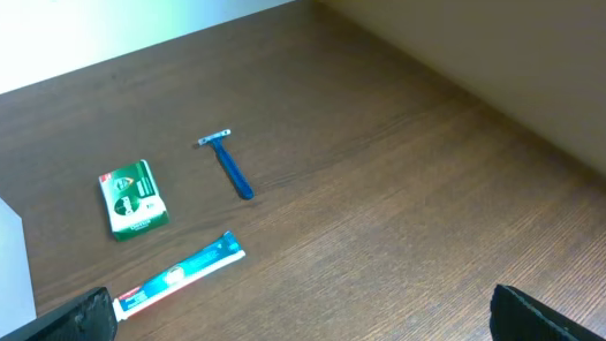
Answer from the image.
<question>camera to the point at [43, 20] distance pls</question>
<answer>55.3 cm</answer>
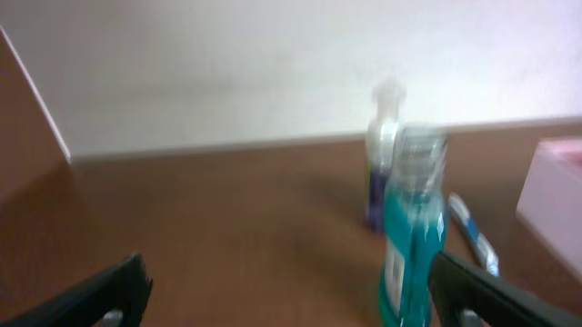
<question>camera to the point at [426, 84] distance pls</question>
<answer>57.0 cm</answer>
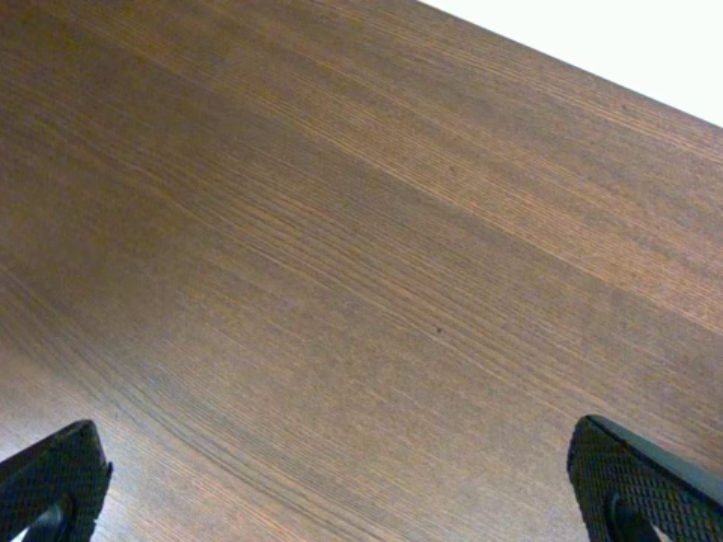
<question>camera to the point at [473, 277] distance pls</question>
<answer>38.6 cm</answer>
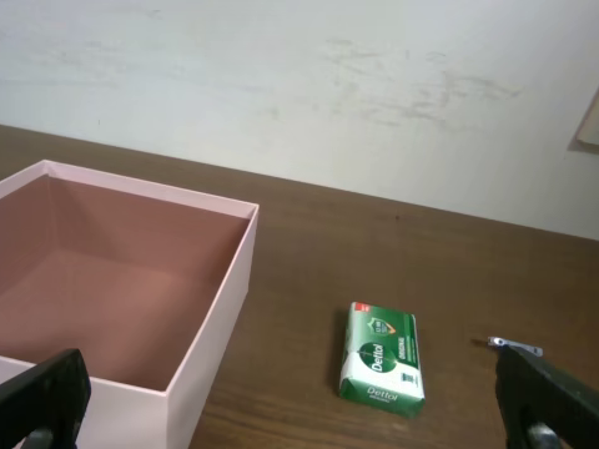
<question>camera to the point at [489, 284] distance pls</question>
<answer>46.9 cm</answer>
